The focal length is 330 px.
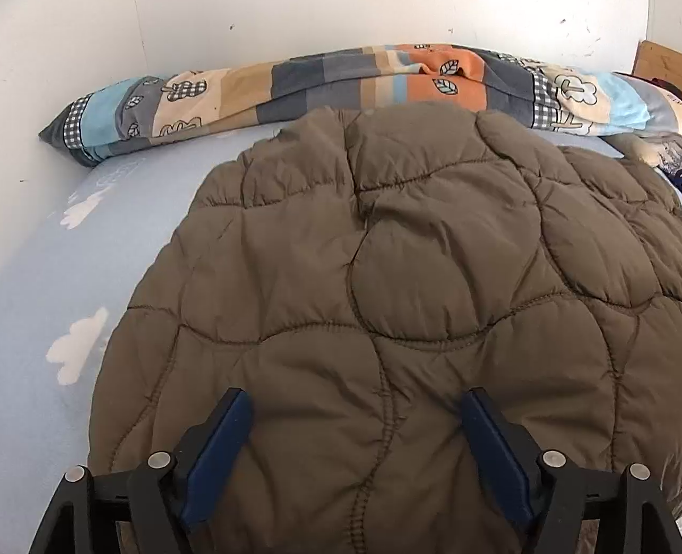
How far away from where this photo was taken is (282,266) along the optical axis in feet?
0.51

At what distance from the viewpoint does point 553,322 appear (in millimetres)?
108

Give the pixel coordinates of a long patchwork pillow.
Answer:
(359, 83)

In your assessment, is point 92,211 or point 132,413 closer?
point 132,413

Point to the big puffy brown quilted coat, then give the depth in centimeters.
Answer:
(412, 296), 13.0 centimeters

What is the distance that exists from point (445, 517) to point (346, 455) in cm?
3.8

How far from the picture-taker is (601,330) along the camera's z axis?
0.333 feet

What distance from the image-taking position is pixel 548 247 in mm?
130

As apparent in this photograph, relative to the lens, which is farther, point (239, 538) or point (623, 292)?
point (623, 292)

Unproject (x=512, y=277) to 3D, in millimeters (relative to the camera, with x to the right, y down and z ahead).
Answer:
(71, -1, 124)

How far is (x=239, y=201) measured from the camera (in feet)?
0.70

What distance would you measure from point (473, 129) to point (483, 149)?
2.8cm

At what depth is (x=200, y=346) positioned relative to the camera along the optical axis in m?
0.13

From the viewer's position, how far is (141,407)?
0.11 m

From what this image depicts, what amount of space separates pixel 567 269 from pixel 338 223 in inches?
4.59

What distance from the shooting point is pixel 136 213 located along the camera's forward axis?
0.43 m

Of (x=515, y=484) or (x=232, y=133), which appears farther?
(x=232, y=133)

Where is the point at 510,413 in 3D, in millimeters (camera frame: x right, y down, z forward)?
(58, 45, 93)

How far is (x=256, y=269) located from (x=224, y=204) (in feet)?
0.27
